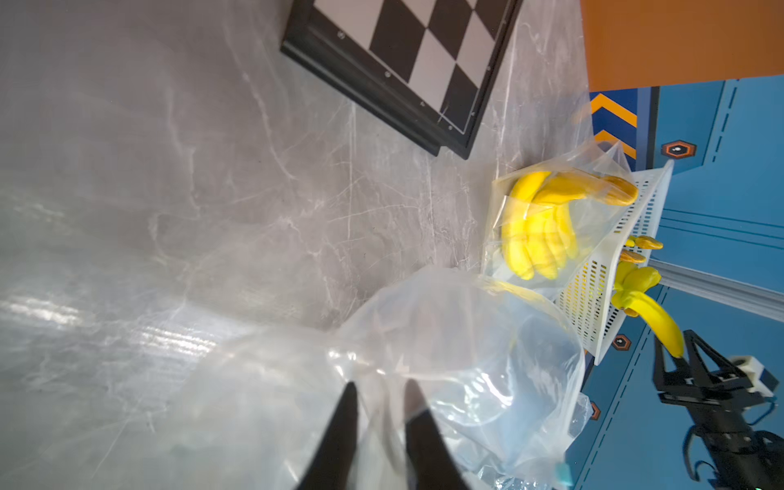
After a vertical flip of this frame, where would the yellow banana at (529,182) appear: right or left?
Answer: Right
From the wrist camera's view, on which side of the gripper, right or left, could another object sit while sharing the yellow banana's side?
Answer: Right
